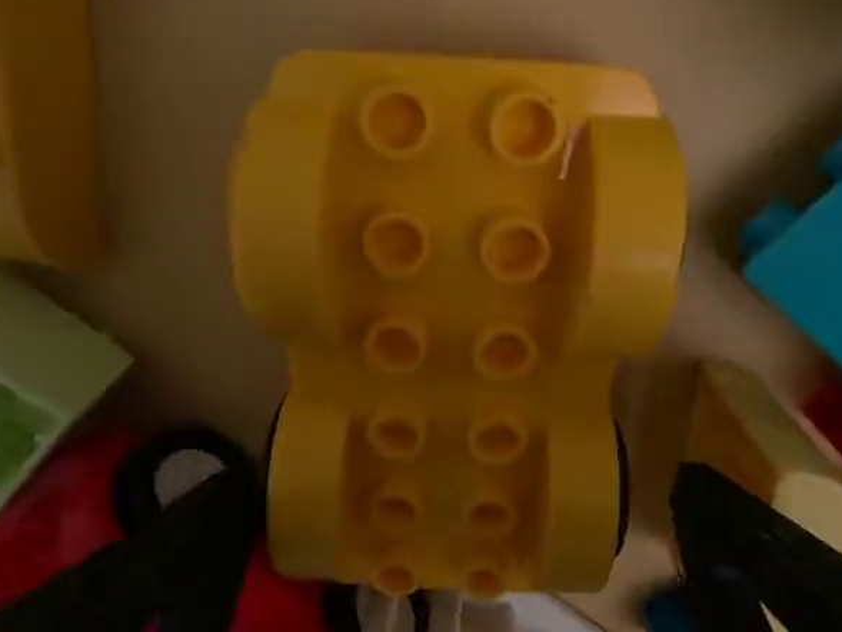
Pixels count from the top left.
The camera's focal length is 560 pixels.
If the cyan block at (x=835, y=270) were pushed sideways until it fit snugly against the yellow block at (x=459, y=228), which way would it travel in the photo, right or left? Left.
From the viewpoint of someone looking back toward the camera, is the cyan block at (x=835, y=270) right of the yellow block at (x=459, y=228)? No.
